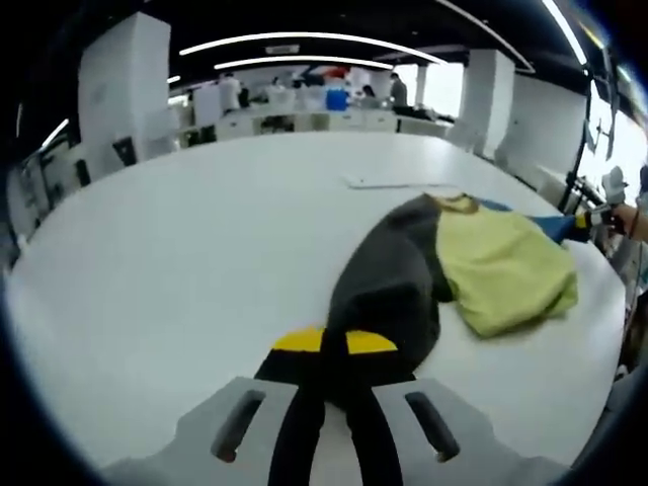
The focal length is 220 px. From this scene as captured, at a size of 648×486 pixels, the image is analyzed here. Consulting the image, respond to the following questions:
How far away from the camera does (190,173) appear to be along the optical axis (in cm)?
46.4

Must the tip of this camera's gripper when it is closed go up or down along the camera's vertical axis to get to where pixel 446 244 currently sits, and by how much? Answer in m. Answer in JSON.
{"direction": "up", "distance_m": 0.042}

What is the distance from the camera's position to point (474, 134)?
1.95m

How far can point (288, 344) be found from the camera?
0.298 feet

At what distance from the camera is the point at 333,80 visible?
5.12m

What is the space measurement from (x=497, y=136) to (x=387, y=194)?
4.55 meters

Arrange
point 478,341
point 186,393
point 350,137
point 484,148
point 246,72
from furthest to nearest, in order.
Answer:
point 246,72
point 484,148
point 350,137
point 478,341
point 186,393

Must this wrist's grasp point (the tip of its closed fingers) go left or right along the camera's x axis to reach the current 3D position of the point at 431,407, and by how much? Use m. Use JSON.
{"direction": "right", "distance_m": 0.034}

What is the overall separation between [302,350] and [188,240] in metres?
0.25

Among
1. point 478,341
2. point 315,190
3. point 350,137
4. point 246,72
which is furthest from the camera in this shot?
point 246,72

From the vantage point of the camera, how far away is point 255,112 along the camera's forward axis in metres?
1.95

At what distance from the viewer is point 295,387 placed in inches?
2.40

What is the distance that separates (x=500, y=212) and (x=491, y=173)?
1.346 feet

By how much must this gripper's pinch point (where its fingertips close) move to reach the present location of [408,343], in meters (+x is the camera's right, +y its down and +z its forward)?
(0.056, 0.023, 0.006)

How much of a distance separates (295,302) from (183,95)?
6.20 metres

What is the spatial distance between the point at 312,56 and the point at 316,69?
1.555 ft

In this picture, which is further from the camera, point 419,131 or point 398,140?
point 419,131

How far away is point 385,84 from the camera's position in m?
5.13

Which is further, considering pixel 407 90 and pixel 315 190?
pixel 407 90

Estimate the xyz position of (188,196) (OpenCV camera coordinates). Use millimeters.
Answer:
(-286, -82, 355)

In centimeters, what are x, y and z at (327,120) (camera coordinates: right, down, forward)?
(-4.7, -124.9, 205.6)

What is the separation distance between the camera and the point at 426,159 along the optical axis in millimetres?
600

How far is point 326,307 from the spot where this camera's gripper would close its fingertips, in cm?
6.1

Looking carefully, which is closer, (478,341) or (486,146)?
(478,341)

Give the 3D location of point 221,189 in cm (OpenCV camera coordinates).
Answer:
(-21.7, -9.5, 37.5)

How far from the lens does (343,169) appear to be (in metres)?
0.46

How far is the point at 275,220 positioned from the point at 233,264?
9.5cm
